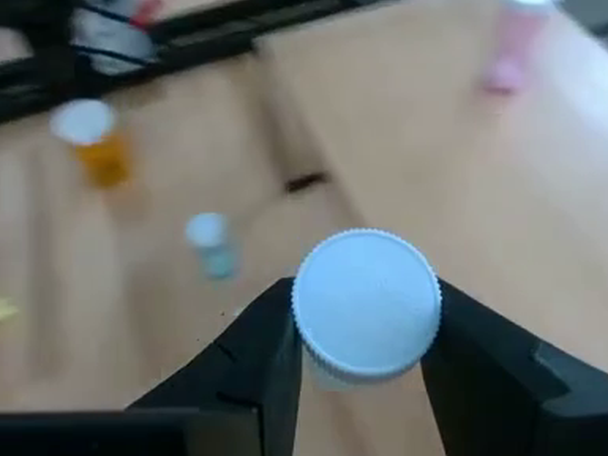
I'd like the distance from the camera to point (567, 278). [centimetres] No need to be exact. roughly 23 cm
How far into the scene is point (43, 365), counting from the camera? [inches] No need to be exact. roughly 15 in
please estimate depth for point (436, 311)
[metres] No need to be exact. roughly 0.09 m
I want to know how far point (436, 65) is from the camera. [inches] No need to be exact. roughly 12 in
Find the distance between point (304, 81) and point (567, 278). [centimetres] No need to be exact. roughly 19 cm
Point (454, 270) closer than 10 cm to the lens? no
